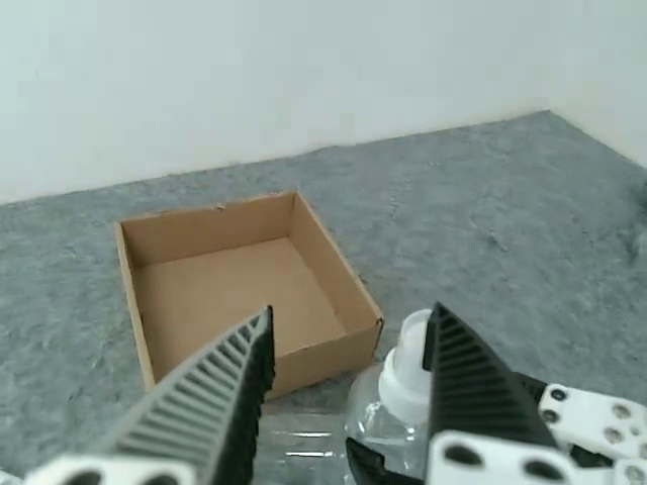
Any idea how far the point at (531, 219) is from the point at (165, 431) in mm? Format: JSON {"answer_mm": 545}
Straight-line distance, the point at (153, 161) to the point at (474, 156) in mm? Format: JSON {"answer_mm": 419}
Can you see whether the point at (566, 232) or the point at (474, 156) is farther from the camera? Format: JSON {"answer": "point at (474, 156)"}
